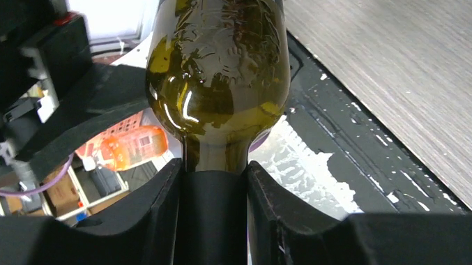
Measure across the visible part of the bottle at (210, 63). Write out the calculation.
Physical size ≈ 6.5 cm
Edges: (148, 63), (288, 63)
Size in the image = 288 - 148 = 140 px
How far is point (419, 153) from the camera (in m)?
0.34
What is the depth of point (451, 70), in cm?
29.9
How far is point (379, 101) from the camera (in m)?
0.36
